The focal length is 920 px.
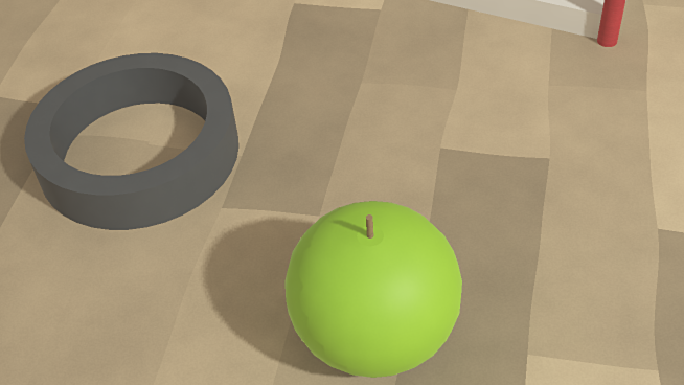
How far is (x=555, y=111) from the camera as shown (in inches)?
18.08

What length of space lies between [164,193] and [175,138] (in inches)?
2.28

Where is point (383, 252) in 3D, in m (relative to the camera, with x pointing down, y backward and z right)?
(0.021, -0.325, 0.015)

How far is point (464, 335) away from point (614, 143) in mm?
133

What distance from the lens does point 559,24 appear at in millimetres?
501

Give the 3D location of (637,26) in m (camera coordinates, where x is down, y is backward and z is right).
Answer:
(-0.090, -0.501, 0.160)

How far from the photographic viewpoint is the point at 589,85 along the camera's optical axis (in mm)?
471

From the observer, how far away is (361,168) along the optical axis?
44.0 cm

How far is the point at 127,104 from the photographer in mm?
479

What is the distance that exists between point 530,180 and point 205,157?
151mm

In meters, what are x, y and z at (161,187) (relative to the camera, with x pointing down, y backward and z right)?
(-0.002, -0.408, -0.081)

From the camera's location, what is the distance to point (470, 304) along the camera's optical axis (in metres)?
0.383

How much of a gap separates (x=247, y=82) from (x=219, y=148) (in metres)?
0.076

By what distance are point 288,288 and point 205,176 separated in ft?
0.330

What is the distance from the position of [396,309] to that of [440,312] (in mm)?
19

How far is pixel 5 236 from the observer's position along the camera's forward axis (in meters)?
0.423

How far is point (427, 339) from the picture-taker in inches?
12.98

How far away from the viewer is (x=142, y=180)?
409 millimetres
